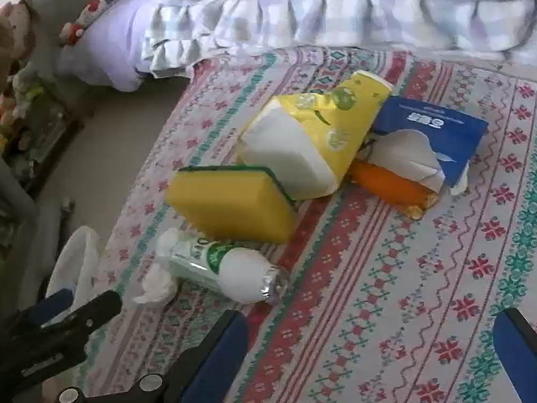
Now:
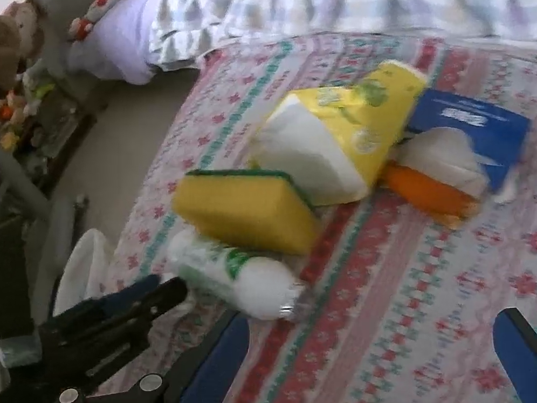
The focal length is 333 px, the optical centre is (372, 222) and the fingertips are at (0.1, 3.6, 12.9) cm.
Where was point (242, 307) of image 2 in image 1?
[225, 293]
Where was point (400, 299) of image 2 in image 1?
[367, 280]
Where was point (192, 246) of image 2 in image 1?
[178, 244]
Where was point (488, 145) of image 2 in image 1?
[445, 144]
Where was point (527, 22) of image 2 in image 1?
[488, 35]
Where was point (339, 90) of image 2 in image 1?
[315, 96]
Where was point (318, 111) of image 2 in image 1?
[297, 114]
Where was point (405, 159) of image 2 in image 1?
[372, 158]
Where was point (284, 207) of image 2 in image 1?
[266, 199]
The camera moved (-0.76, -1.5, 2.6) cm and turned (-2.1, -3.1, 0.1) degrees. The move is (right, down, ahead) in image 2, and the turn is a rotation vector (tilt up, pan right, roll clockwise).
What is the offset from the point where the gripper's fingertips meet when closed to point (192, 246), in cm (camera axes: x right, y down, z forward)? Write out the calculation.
Match in image 1: (178, 244)
Lens distortion: too large to triangulate
Depth: about 19.9 cm
Right of the camera: about -12.0 cm
Down from the camera: about 1.6 cm
Offset = (right, down, depth) - fingertips = (-12.0, 1.6, 19.9) - (0.1, 3.6, 12.9) = (-12.1, -2.0, 7.0) cm
Between the fingers? no
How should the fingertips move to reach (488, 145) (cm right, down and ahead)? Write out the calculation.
Match in image 1: (445, 144)
Lens distortion: too large to triangulate
Depth: about 18.7 cm
Right of the camera: about 6.9 cm
Down from the camera: about -4.6 cm
Offset = (right, down, depth) - fingertips = (6.9, -4.6, 18.7) - (0.1, 3.6, 12.9) = (6.8, -8.2, 5.8) cm
Between the fingers? no
